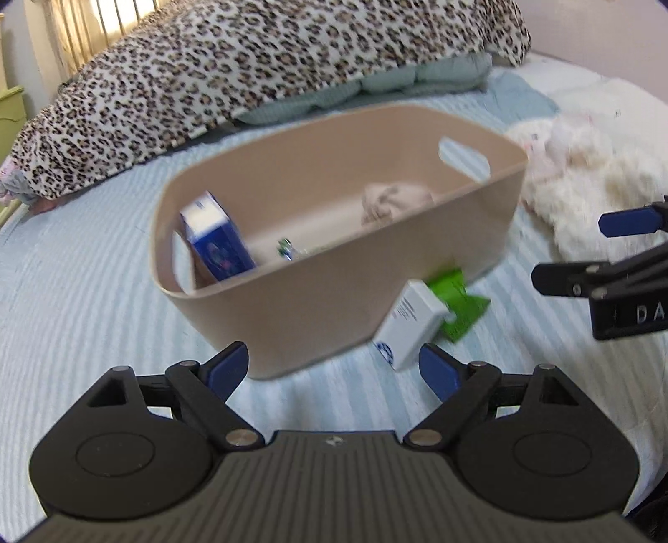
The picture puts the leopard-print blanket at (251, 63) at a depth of 513 millimetres.
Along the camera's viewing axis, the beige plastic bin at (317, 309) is 185 millimetres out.
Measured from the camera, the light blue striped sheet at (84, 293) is 320 millimetres away.
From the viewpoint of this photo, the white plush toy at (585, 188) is 238 millimetres away.
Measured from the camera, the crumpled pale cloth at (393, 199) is 248 millimetres away.
